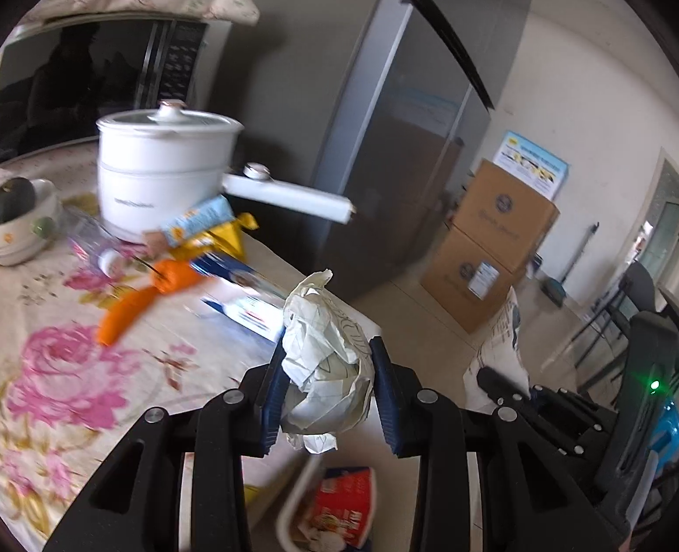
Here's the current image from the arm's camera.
From this vantage point, how far off is the surface at x=345, y=411?
=> Around 9.0 cm
From this vantage point, how far off is the surface at x=281, y=106?
=> Around 47.8 cm
From this vantage point, how far off is the surface at x=289, y=417?
=> Around 8.8 cm
From this vantage point, how far off is the surface at x=257, y=479?
=> Around 16.0 cm
From this vantage point, how far off is the surface at x=358, y=293?
=> Around 84.1 cm
From this vantage point, how far off is the surface at x=299, y=383?
=> Around 9.0 cm
How far is the surface at x=347, y=94 from where the picture was taken?
=> Around 38.4 cm
